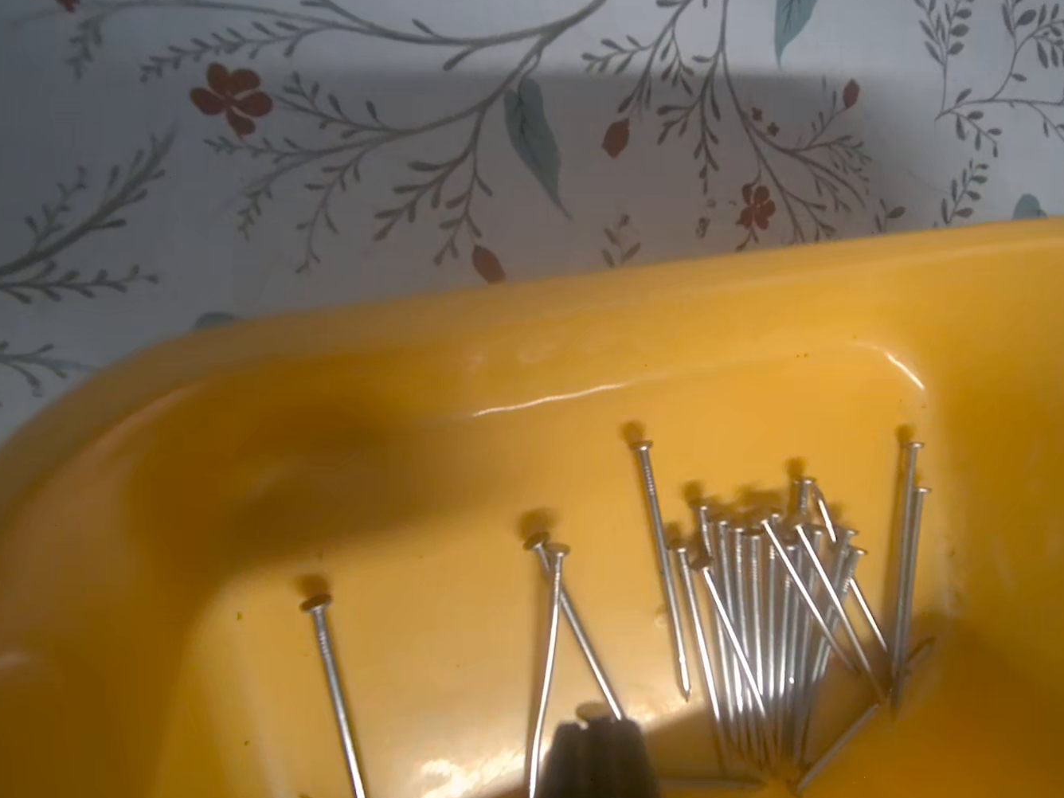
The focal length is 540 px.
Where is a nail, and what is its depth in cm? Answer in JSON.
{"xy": [646, 444], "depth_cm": 14.8}
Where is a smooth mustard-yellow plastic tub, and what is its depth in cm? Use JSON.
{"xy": [274, 494], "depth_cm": 12.5}
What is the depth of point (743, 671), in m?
0.164
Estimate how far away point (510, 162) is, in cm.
14.0
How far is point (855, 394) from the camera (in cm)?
17.5
